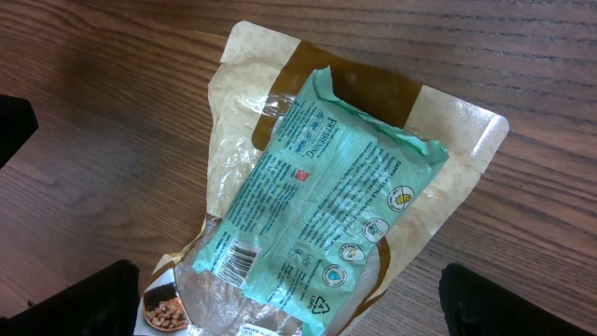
To bring the green packet seen at <342, 172> toward the barcode, should the gripper drag it leftward in the image?

yes

If the image were flipped only top to bottom, which side of the green packet seen at <342, 172> would the barcode be on, right or left?

left

If this photo were rotated 180 degrees, which would then sit nearer the top edge, the barcode or the green packet seen at <342, 172>?

the barcode

